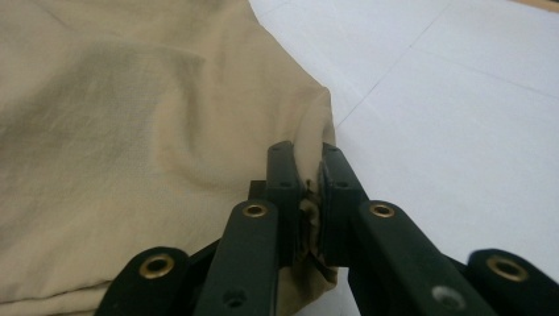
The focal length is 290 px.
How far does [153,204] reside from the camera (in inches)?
4.51

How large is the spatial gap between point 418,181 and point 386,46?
0.13 m

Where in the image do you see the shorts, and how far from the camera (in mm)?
(132, 145), 141 mm

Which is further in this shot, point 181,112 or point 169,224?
point 181,112

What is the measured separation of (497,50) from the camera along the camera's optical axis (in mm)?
224

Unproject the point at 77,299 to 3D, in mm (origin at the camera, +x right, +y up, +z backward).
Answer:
(-64, -45, -90)

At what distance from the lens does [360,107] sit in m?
0.17

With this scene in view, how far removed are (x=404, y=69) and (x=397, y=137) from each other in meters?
0.07

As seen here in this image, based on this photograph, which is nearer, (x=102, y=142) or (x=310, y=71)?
(x=102, y=142)

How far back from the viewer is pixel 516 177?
146mm

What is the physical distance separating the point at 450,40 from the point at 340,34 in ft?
0.29

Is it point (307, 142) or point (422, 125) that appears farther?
point (422, 125)

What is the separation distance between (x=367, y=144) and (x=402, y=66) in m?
0.09

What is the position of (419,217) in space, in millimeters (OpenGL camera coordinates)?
(64, -27, -130)

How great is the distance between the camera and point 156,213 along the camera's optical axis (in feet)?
0.36

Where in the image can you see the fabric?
(311, 184)

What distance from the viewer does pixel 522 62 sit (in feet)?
0.70

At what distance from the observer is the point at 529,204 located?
0.14 meters

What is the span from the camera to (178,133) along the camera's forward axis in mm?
144
